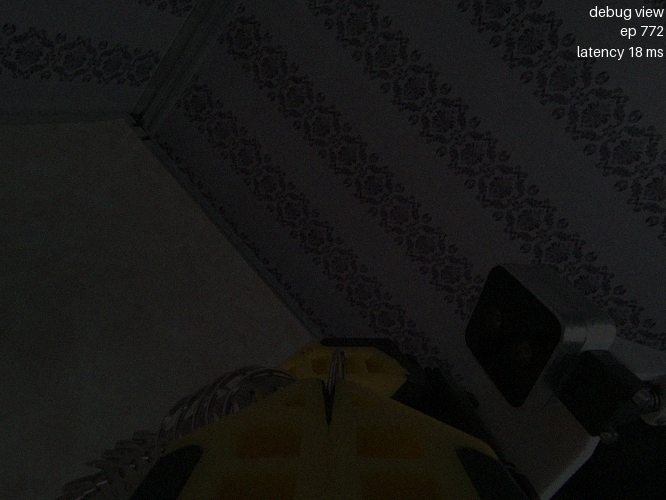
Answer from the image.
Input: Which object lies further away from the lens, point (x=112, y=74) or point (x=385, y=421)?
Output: point (x=112, y=74)
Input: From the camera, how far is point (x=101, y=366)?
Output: 38.9 centimetres from the camera.
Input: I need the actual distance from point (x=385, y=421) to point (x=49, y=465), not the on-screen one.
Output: About 35.9 centimetres apart.
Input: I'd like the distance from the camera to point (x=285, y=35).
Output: 59.6 centimetres from the camera.
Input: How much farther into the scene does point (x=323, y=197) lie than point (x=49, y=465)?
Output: By about 33.9 centimetres.
